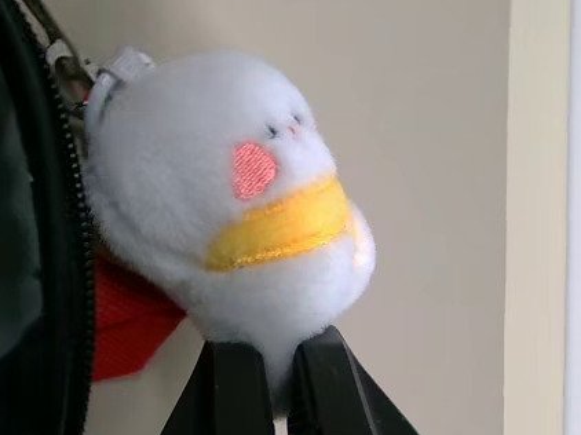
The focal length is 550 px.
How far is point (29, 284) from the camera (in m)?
0.086
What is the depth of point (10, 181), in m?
0.085
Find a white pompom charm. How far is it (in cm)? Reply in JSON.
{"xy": [227, 219], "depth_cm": 8.1}
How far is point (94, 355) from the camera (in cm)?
10.0
